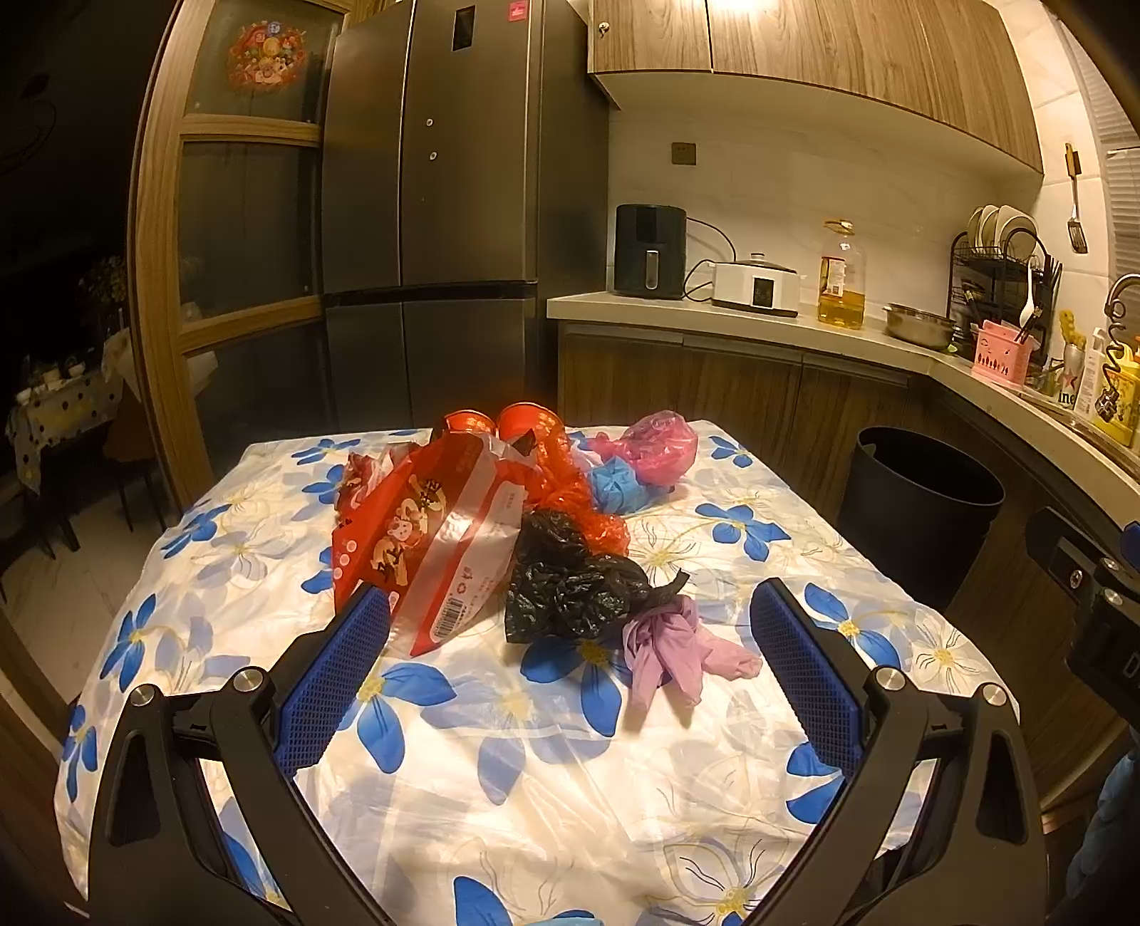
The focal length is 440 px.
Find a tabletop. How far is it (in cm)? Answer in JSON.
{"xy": [499, 770], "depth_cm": 18.9}
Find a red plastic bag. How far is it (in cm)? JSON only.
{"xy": [563, 471], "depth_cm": 36.3}
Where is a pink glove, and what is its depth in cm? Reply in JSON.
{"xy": [670, 652], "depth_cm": 25.6}
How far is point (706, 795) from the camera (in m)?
0.18
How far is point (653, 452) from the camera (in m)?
0.43
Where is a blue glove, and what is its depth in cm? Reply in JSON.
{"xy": [617, 485], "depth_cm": 40.8}
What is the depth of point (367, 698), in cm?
21.4
